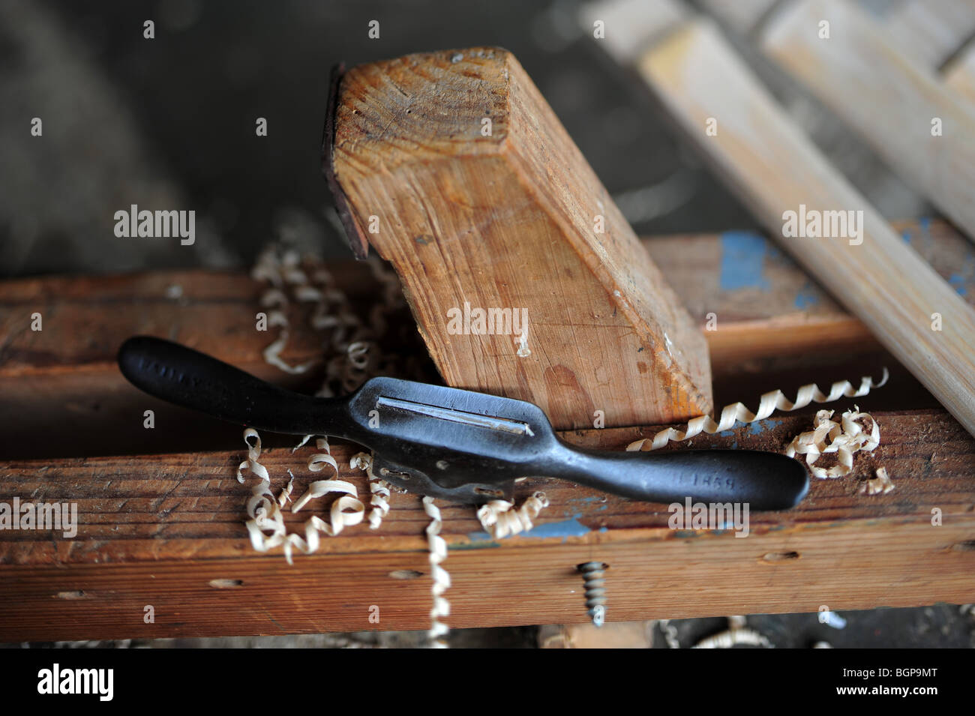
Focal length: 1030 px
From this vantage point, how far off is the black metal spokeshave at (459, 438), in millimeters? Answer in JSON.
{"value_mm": 357}
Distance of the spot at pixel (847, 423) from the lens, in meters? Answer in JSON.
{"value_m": 0.381}
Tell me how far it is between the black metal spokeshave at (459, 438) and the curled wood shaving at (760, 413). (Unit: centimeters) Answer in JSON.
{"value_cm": 11.7}
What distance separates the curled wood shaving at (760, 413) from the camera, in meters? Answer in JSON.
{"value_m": 0.388}
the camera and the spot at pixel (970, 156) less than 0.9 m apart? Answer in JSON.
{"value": true}
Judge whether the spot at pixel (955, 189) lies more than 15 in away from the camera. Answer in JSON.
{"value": true}
